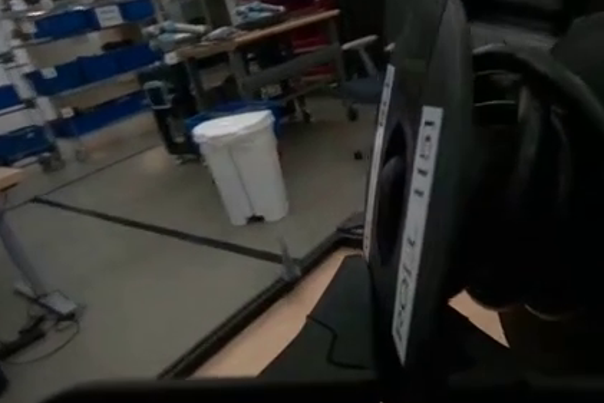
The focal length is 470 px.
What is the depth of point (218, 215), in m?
3.012
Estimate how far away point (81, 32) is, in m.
4.934
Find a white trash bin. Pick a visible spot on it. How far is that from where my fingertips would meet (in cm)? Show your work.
Where the fingertips would meet: pixel (378, 285), depth ≈ 11.0 cm
White trash bin: pixel (243, 164), depth ≈ 259.9 cm
Forward = object depth - fingertip depth = 259.9 - 11.0 = 248.9 cm
Right of the fingertips ≈ -52.7 cm
Down from the fingertips ≈ -24.5 cm
Distance = √(forward² + right² + down²) = √(248.9² + (-52.7)² + (-24.5)²) = 255.6 cm
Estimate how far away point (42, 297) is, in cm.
238.7
